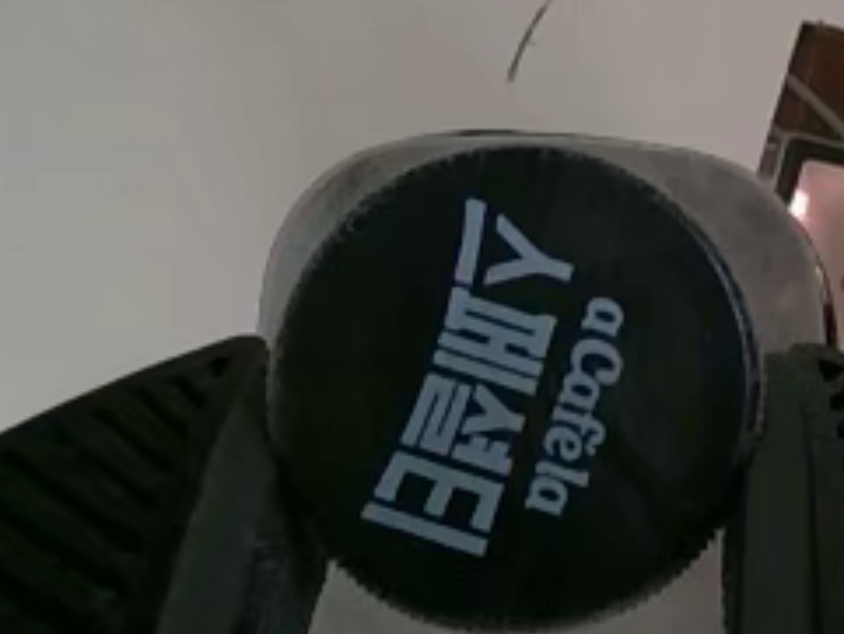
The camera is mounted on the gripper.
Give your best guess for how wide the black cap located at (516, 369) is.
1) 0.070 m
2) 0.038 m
2
